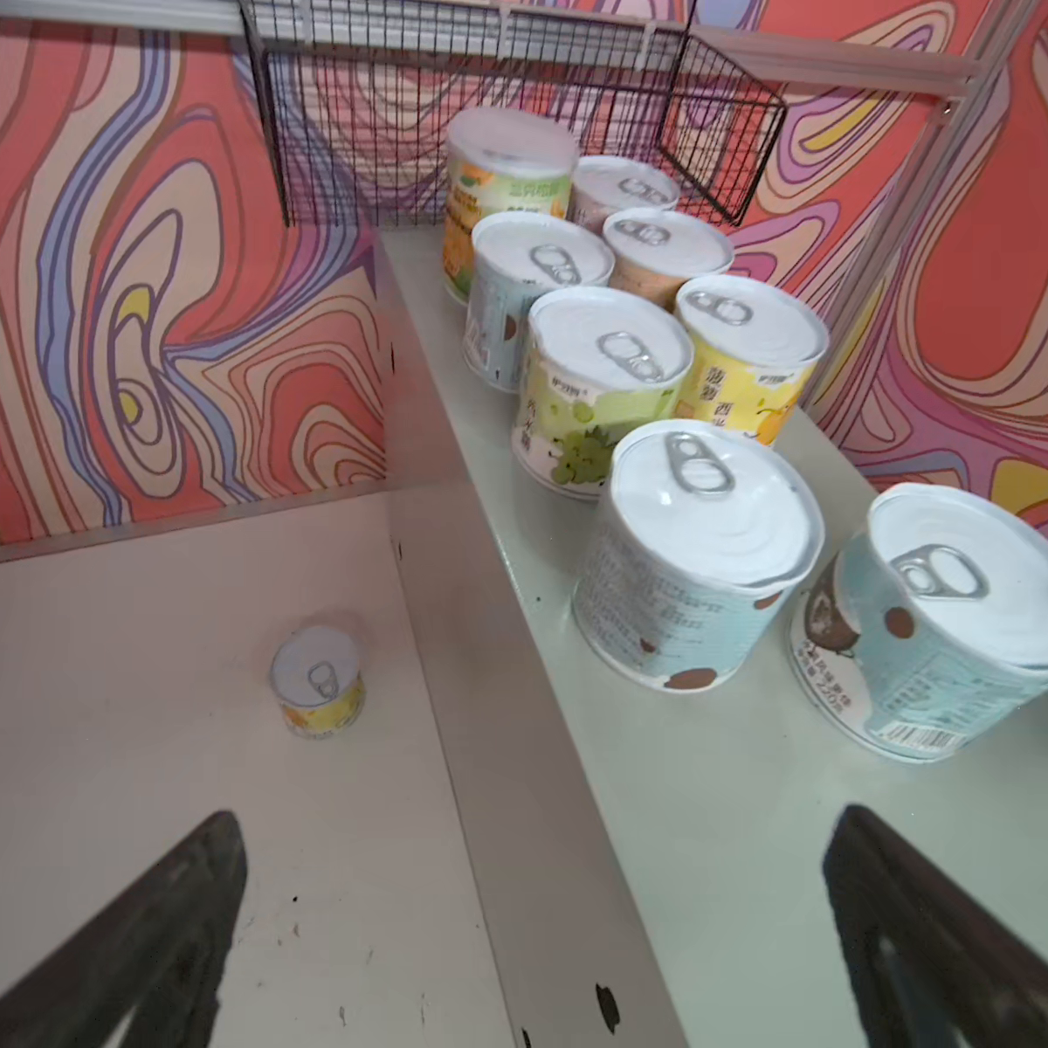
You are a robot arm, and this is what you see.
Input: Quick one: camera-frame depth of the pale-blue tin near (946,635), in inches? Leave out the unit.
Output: 7.1
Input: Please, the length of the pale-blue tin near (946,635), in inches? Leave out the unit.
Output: 3.8
